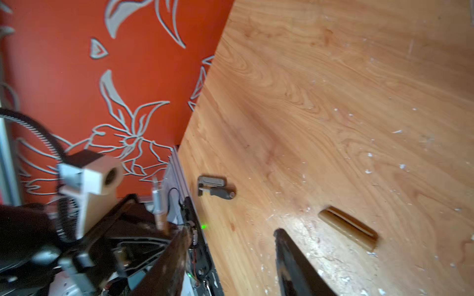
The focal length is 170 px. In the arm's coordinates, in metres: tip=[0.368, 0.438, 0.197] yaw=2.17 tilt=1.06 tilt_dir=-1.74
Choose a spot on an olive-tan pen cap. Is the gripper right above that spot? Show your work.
Olive-tan pen cap: at (347, 228)
Where the gripper would land: (342, 204)
Error right in the image ~ 0.004 m
Error up in the image ~ -0.024 m
Image right, in the arm's axes = (cos(yaw), sin(yaw)) = (cos(2.17), sin(2.17)) = (-0.564, 0.826)
Image up, in the arm's axes = (-sin(yaw), cos(yaw)) = (-0.826, -0.564)
Move = error right * image right + error up * image up = 0.004 * (-0.564, 0.826) + (-0.024) * (-0.826, -0.564) = (0.018, 0.017) m
New position = tip + move = (0.368, 0.438) + (0.018, 0.017) = (0.386, 0.455) m
Length of the move = sqrt(0.018**2 + 0.017**2) = 0.025 m
Lined up (within 0.02 m)? 0.025 >= 0.02, so no
